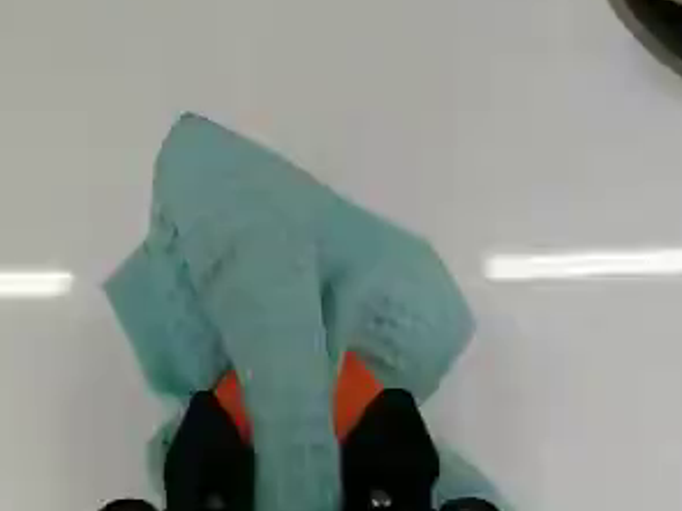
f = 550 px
**Could you tell me how far apart the point at (x=65, y=322) and the towel at (x=273, y=248) really are? Roughly is fine.**
about 22 cm

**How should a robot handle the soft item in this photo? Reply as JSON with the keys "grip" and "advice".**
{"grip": "gentle pinch", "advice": "Pinch a fold of the fabric between both fingers and lift slowly so it doesn't slip out."}

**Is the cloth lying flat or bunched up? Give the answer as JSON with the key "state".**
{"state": "bunched up"}

**Let me know the depth of the towel at (x=273, y=248). Roughly is fine.**
about 14 cm

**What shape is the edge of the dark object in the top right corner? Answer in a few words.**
Curved, like part of a circle

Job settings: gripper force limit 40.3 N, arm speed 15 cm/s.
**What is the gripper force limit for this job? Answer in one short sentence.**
The gripper force limit is 40.3 N.

